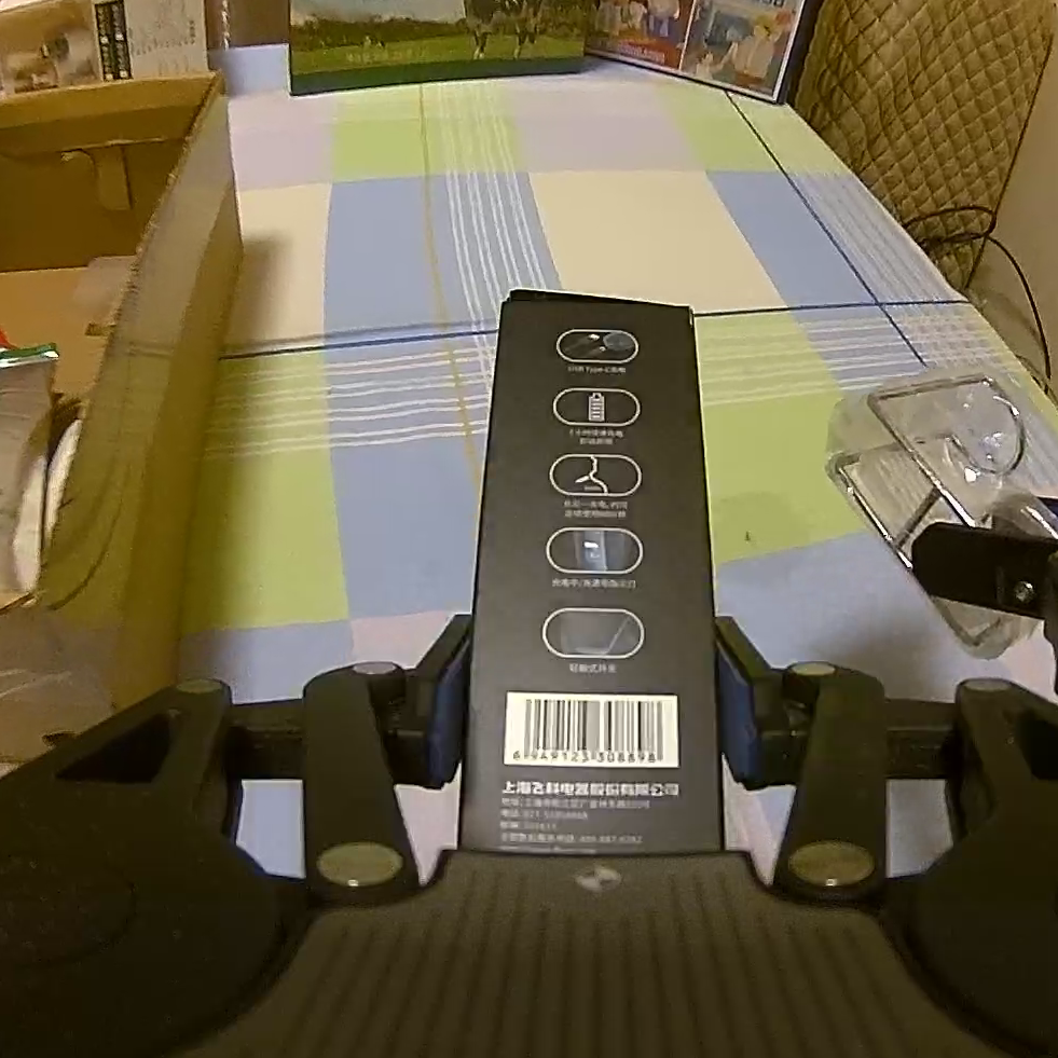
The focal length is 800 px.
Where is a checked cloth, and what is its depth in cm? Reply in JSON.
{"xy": [617, 229], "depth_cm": 53.9}
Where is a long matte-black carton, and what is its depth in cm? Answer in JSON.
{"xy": [590, 531], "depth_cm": 13.5}
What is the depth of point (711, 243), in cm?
54.5
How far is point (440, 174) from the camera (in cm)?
55.6
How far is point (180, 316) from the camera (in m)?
0.32
